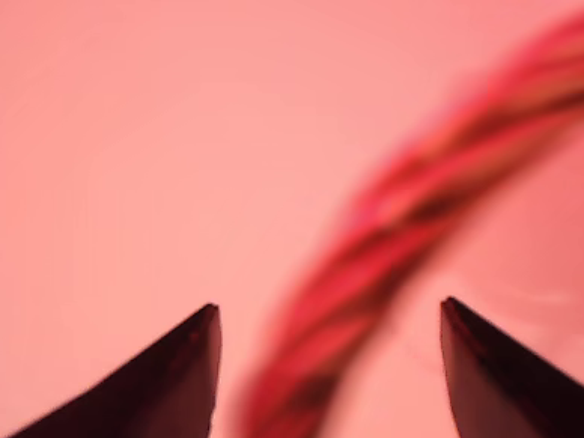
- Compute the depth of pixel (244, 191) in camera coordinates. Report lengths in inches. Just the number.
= 16.8
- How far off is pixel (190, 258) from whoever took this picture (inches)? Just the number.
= 16.0
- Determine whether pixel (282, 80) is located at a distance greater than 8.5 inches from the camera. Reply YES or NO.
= YES
